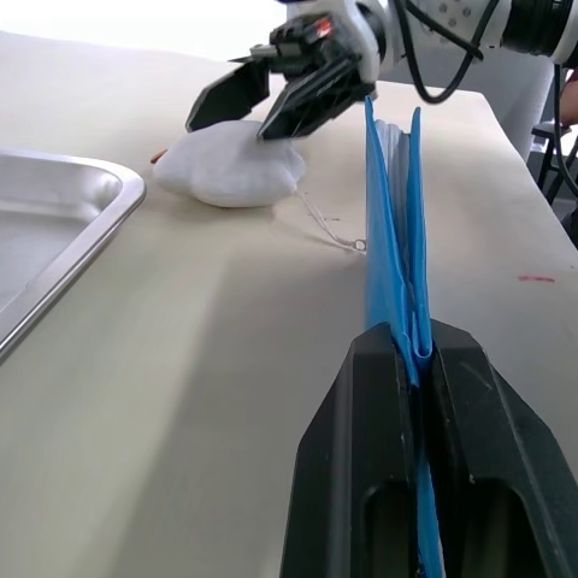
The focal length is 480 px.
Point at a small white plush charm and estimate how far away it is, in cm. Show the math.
Location: (219, 165)
Edge pixels: (155, 163), (304, 163)
Span in pixels = 304 − 155 = 149 px
Real span ≈ 8.7 cm
Distance from the camera = focal length × real span ÷ span in pixels = 480 × 8.7 ÷ 149 = 28.0 cm
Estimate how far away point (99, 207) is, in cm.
25.7
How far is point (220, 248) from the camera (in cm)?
25.7
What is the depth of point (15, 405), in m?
0.162
